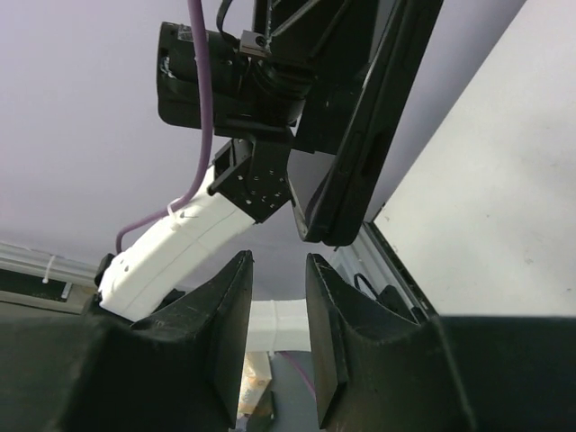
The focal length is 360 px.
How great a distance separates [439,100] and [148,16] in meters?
0.501

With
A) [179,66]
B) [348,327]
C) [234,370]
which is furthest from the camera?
[179,66]

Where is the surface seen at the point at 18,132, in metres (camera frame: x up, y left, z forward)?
(0.126, 0.412, 0.539)

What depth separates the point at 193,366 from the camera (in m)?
0.053

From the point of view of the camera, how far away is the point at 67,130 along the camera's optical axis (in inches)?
21.63

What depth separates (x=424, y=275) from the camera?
1.811ft

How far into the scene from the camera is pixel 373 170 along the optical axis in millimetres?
141

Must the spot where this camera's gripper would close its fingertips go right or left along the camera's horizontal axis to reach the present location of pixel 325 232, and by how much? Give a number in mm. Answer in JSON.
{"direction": "right", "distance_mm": 20}

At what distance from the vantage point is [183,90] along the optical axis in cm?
25.5

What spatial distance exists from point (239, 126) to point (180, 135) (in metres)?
0.337

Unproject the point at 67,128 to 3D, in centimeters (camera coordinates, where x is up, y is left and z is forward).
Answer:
(13.5, 34.1, 54.8)

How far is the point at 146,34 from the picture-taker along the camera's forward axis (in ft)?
1.637

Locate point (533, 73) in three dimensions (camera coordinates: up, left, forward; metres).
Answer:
(0.196, -0.343, 0.486)

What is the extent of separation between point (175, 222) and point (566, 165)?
44.4 cm

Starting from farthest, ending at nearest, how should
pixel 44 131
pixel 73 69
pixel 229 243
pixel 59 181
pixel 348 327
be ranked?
pixel 229 243
pixel 59 181
pixel 44 131
pixel 73 69
pixel 348 327

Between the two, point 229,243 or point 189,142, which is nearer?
point 189,142

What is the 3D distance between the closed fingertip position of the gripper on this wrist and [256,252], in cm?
61.3

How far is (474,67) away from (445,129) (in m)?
0.129

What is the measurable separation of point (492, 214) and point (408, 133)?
0.825 ft

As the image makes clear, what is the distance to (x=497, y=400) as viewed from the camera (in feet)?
0.097

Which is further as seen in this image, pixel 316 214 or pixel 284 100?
pixel 284 100

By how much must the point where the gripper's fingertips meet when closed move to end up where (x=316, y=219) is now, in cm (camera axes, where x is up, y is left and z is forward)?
(1.7, -1.6, 0.3)

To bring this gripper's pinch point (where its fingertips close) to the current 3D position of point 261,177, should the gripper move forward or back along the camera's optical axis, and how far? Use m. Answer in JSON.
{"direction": "forward", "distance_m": 0.149}

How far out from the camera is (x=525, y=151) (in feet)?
1.516

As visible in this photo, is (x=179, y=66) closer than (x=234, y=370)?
No

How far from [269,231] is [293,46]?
22.69 inches

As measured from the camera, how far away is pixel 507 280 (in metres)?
0.432
